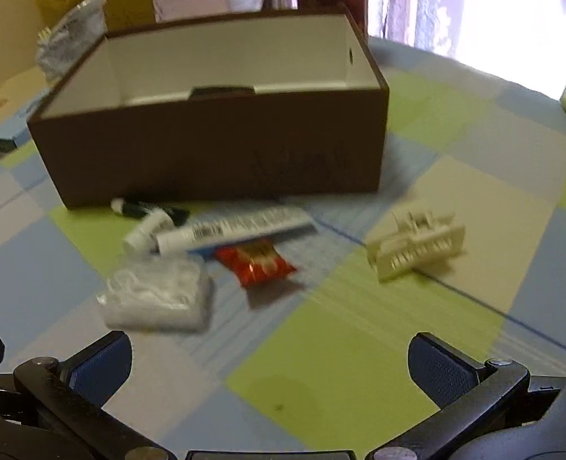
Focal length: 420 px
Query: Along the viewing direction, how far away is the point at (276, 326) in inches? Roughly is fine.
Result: 12 in
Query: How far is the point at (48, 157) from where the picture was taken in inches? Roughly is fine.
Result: 15 in
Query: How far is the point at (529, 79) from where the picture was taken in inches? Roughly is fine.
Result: 50 in
